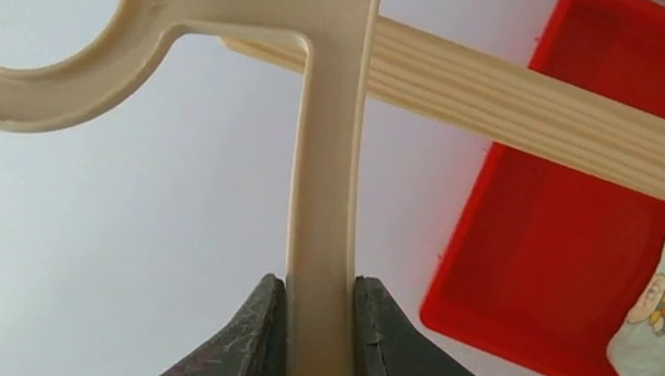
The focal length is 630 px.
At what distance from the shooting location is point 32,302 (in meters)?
0.791

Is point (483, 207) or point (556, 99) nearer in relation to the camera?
point (556, 99)

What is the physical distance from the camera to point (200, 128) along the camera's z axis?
762 millimetres

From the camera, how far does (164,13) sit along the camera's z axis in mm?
146

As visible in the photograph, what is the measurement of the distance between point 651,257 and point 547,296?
0.140 metres

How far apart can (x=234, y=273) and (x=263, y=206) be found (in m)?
0.094

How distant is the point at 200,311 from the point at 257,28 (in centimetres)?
70.1

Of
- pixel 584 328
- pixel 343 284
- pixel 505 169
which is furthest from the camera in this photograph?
pixel 584 328

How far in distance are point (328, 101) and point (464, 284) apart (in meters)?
0.673

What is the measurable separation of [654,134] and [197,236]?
1.795 feet

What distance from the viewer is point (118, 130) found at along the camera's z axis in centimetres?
75.9

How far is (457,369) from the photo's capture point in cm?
8.8

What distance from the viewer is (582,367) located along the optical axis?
76.4cm

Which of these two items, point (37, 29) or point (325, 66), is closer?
point (325, 66)

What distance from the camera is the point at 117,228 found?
779 mm

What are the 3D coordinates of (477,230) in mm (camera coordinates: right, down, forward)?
(173, 51, 749)

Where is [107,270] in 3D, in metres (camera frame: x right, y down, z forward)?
(-0.280, 0.103, 0.787)

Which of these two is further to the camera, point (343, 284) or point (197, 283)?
point (197, 283)

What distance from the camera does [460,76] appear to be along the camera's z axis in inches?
14.93

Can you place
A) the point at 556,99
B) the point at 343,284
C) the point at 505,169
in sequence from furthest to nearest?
the point at 505,169 > the point at 556,99 > the point at 343,284

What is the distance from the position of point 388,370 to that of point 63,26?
2.467 ft

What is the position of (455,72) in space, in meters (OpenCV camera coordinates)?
(0.074, -0.069, 0.378)

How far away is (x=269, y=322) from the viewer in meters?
0.112
